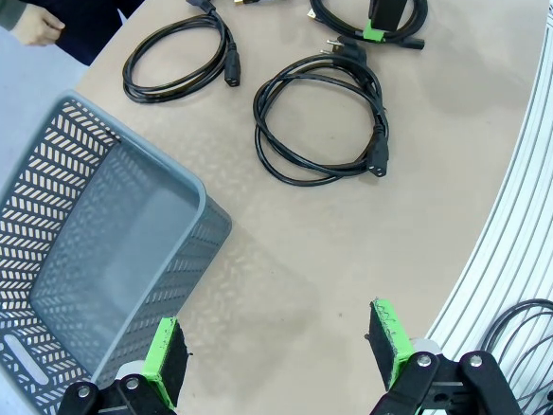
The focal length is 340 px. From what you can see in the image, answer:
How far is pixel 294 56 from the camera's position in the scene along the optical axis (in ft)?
1.35

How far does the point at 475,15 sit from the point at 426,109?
203 millimetres

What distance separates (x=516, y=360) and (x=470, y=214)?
0.32 meters

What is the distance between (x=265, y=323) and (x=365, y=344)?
0.11m

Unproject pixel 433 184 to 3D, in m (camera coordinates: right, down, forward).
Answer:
(0.179, -0.027, 0.363)

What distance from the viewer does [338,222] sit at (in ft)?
1.21

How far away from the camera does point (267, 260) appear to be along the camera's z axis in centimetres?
37.1

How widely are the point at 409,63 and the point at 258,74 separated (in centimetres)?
19.5

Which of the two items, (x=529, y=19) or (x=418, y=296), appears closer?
(x=418, y=296)

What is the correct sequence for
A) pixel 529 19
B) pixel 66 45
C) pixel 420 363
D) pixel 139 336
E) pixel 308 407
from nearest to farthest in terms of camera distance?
pixel 420 363 → pixel 139 336 → pixel 308 407 → pixel 529 19 → pixel 66 45

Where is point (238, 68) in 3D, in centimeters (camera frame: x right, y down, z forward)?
(-4.8, -17.3, 40.3)

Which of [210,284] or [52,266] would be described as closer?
[210,284]

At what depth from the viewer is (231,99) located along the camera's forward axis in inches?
16.19

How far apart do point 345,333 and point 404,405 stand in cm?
29.2

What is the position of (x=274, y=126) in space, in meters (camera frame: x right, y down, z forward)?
(-0.003, -0.096, 0.397)

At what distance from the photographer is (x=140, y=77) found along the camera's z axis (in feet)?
1.43

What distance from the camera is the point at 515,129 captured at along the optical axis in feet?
1.18

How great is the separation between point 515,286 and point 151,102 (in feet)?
2.05

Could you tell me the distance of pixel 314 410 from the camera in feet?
1.10

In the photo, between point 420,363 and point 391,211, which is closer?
point 420,363

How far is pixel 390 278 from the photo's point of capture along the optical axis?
13.85 inches

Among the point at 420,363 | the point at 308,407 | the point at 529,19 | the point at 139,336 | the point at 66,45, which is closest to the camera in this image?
the point at 420,363

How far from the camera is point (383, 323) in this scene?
0.11 meters
